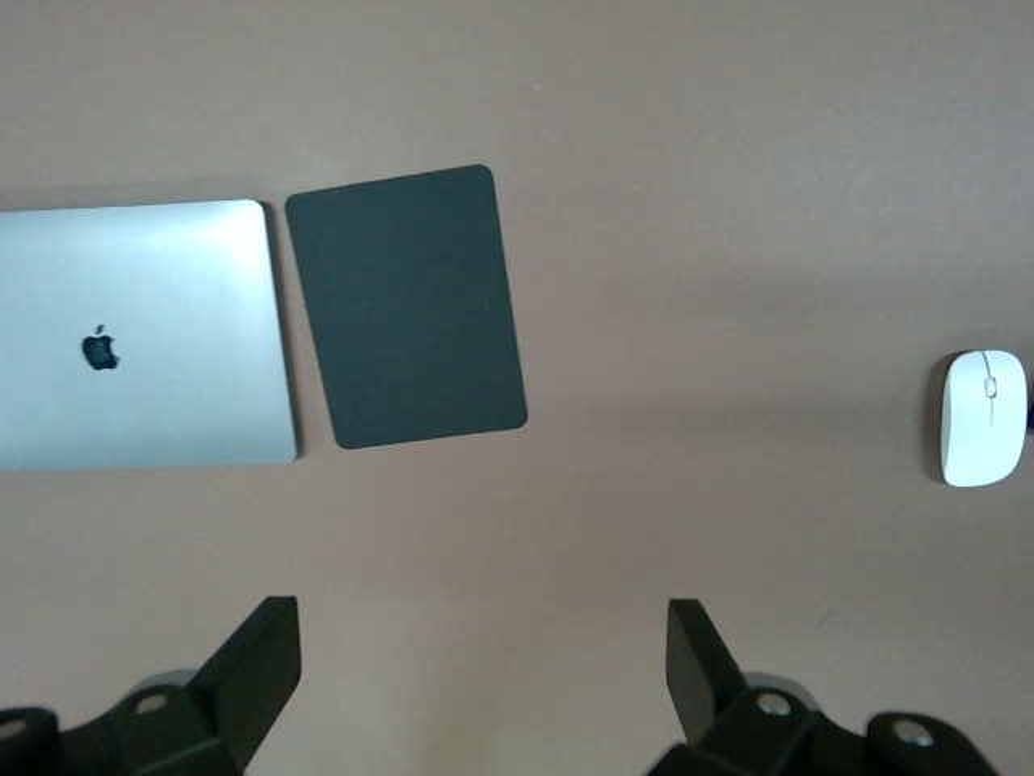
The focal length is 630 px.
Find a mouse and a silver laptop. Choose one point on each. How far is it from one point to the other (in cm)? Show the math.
Mouse: pixel (986, 387), depth ≈ 47.5 cm
Silver laptop: pixel (141, 322), depth ≈ 49.6 cm
Offset across the image ≈ 66.2 cm
Depth offset = 49.6 - 47.5 = 2.1 cm
Distance = √(offset across the image² + depth offset²) = √(66.2² + 2.1²) = 66.2 cm
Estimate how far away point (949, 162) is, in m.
0.459
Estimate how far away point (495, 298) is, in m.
0.492
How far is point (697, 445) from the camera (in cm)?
51.6
